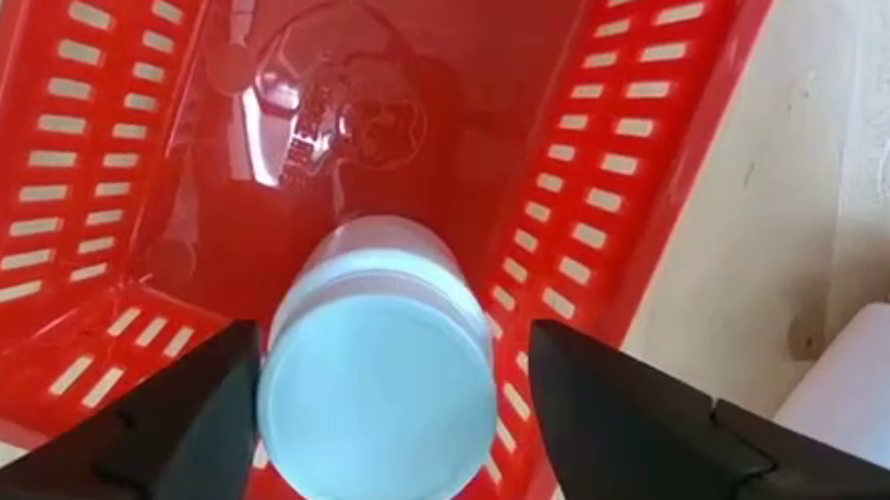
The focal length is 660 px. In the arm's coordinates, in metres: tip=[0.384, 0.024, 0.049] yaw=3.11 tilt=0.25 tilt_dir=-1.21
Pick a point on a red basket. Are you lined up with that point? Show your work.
Red basket: at (71, 167)
Where the gripper would land: (413, 353)
Error right in the picture ≈ -0.069 m
Error up in the picture ≈ 0.030 m
Picture right, in the arm's axes = (cos(yaw), sin(yaw)) = (cos(3.11), sin(3.11)) = (-1.000, 0.032)
Picture up, in the arm's axes = (-sin(yaw), cos(yaw)) = (-0.032, -1.000)
Move = error right * picture right + error up * picture up = -0.069 * (-1.000, 0.032) + 0.030 * (-0.032, -1.000) = (0.068, -0.032) m
New position = tip + move = (0.384, 0.024) + (0.068, -0.032) = (0.452, -0.008) m
Length of the move = sqrt(0.068^2 + (-0.032)^2) = 0.075 m
Lined up (within 0.02 m)? 0.075 >= 0.02, so no
